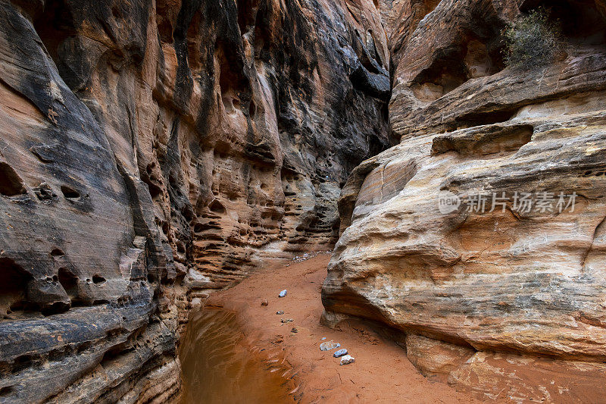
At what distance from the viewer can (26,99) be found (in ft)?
13.6

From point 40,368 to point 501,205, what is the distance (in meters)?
6.48

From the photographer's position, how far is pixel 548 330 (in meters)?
4.38

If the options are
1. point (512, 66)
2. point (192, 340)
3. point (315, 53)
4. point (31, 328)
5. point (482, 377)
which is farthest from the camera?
point (315, 53)

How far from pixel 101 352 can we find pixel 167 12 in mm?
8800

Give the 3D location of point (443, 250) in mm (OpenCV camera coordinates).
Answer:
(2399, 828, 5578)

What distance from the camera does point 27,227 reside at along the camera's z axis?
3.54 m

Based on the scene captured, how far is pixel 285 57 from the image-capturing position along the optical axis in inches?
673

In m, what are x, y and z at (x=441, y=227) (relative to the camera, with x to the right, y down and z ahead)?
(2.46, 0.46, 5.81)

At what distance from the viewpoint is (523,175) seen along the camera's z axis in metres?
5.46

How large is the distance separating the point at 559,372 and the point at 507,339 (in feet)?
2.08

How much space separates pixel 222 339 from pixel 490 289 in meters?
6.10

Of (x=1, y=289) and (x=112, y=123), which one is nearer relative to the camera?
(x=1, y=289)

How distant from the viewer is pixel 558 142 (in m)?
5.66

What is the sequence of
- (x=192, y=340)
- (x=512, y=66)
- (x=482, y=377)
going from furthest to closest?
(x=512, y=66) → (x=192, y=340) → (x=482, y=377)

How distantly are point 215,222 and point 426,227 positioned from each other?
8.14 m

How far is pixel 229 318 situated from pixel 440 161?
6892 millimetres

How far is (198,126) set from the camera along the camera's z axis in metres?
11.0

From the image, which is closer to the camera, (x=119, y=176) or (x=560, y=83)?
(x=119, y=176)

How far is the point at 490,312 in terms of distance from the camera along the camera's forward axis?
192 inches

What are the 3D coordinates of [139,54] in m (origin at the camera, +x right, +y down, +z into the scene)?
(-3.52, -3.19, 7.05)

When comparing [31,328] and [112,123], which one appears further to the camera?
[112,123]

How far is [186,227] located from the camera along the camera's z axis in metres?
10.2
